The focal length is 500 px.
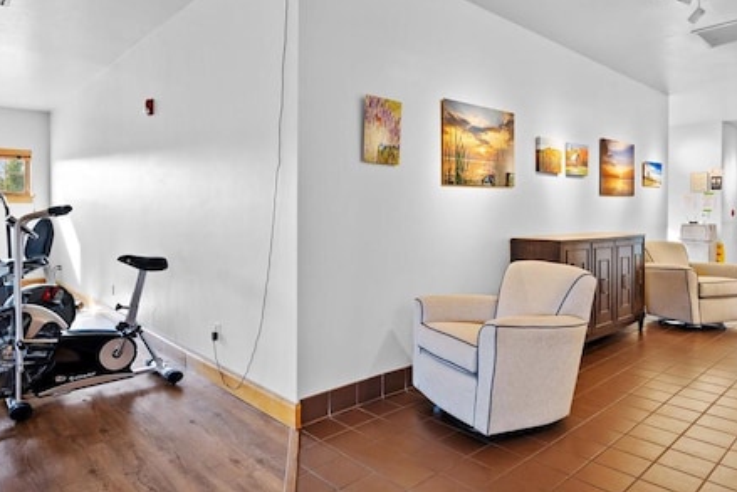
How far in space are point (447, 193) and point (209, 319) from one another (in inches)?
82.0

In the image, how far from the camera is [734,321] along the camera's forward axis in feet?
18.5

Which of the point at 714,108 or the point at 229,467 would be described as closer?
the point at 229,467

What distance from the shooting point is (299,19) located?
114 inches

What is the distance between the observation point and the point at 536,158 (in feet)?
15.7

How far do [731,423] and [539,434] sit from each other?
48.0 inches

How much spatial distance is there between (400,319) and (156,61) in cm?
337

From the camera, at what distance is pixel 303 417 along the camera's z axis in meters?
3.09

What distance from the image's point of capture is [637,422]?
3.14 m

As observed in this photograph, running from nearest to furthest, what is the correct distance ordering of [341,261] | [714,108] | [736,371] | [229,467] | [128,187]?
[229,467] → [341,261] → [736,371] → [128,187] → [714,108]

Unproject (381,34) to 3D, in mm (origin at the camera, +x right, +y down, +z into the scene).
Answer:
(92, -1463, 3338)

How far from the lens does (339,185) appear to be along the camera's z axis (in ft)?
10.4

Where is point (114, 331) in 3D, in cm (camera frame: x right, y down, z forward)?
(-184, 61, 372)

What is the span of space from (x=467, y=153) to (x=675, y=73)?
12.4 ft

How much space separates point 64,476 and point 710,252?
10.1 m

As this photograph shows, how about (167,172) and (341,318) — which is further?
(167,172)

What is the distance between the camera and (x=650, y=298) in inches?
226

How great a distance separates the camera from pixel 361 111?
128 inches

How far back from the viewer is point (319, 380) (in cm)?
318

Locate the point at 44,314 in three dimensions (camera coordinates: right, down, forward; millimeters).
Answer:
(-2208, 457, 3495)

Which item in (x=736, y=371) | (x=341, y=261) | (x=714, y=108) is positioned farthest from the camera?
(x=714, y=108)

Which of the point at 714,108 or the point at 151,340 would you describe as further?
the point at 714,108

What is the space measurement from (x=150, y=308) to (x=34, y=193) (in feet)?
17.7
